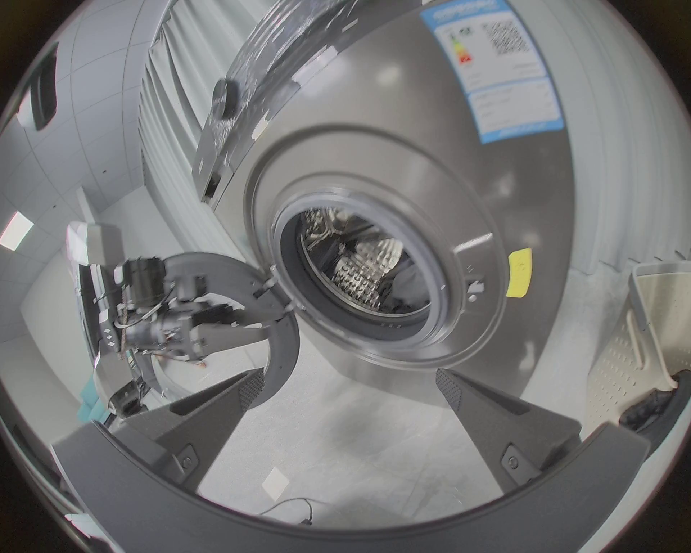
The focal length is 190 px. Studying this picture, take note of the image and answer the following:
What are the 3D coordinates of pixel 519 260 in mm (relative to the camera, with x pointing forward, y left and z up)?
(132, -157, 14)

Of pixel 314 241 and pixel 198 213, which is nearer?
pixel 314 241

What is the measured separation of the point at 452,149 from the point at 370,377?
0.58 metres

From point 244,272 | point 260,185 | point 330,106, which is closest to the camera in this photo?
point 330,106

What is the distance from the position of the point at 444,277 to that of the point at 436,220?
0.218 ft

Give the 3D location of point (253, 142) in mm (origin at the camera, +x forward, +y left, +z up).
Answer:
(192, 118, 171)

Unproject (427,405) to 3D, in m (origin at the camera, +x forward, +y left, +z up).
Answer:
(0.462, -0.243, -0.384)

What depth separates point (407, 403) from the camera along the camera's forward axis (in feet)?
1.64

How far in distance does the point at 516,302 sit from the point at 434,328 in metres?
0.12

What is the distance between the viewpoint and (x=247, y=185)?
25.7cm

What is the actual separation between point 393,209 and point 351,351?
383 mm

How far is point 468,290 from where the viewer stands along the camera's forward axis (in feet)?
0.63

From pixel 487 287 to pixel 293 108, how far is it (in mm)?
273

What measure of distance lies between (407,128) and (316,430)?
79.6cm

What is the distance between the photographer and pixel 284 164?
0.692ft

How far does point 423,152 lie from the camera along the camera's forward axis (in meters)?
0.13

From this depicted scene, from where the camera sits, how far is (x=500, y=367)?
0.22m

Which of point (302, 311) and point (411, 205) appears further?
point (302, 311)

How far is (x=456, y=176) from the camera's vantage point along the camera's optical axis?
0.412 ft

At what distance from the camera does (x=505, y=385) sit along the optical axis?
239 millimetres

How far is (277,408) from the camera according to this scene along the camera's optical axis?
0.68 metres

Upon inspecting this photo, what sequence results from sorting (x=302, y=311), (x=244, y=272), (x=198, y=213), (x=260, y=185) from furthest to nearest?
(x=198, y=213) > (x=302, y=311) > (x=244, y=272) > (x=260, y=185)

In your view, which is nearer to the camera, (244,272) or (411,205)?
(411,205)
